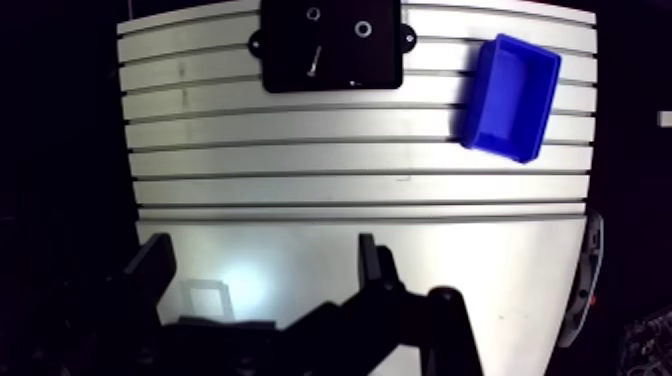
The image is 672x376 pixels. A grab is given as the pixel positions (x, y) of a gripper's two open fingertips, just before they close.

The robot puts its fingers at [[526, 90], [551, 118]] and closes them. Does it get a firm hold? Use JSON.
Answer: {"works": true}

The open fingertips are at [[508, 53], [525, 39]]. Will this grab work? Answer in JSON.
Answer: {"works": false, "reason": "off_balance"}

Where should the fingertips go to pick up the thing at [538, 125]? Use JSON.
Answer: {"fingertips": [[471, 61], [497, 89]]}

